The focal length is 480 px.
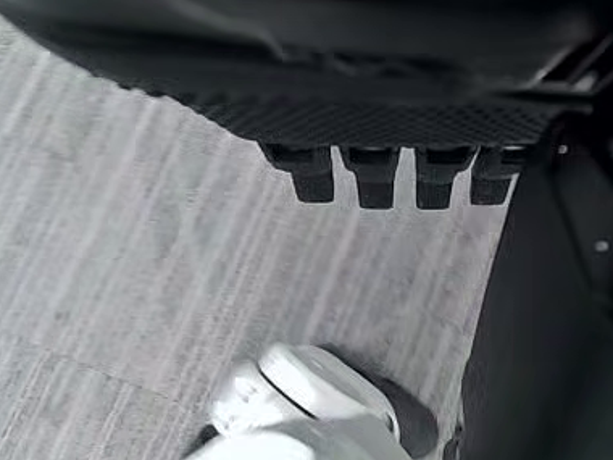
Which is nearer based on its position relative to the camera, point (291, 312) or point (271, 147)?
point (271, 147)

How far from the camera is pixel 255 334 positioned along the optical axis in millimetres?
633

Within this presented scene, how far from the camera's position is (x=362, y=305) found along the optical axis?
0.61 meters

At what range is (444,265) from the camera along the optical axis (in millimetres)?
607

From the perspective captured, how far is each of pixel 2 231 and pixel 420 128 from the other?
2.482 ft

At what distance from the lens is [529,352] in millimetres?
59

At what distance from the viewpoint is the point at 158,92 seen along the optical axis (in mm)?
68

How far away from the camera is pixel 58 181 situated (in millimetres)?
717

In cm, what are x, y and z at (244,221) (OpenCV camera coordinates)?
(-7.8, -0.9, 66.4)

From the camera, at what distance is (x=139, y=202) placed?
27.29 inches

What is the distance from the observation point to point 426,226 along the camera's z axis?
62.1 cm

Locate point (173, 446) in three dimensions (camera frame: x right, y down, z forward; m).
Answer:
(-0.160, 0.267, 0.624)

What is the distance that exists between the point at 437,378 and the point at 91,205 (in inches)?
19.83

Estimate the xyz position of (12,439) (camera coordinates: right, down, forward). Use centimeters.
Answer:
(-35.7, 26.2, 66.6)

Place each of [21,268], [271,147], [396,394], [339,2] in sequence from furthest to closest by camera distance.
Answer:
[21,268]
[396,394]
[271,147]
[339,2]

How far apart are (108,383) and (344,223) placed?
13.93 inches

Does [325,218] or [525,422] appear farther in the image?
[325,218]

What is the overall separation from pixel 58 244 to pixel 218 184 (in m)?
0.21

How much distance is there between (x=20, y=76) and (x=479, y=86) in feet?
2.71

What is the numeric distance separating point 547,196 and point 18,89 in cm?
82.8

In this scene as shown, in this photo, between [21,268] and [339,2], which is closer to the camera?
[339,2]

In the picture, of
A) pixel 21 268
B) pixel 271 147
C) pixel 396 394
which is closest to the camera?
pixel 271 147

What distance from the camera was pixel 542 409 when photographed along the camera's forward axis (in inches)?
2.26
